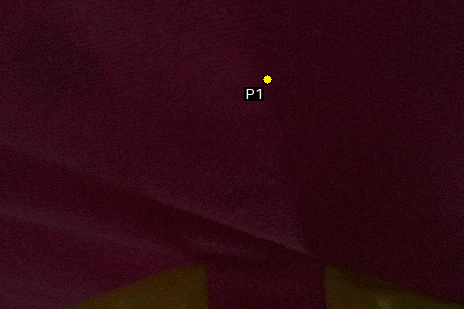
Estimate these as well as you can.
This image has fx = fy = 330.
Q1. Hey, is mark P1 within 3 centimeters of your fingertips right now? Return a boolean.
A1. False

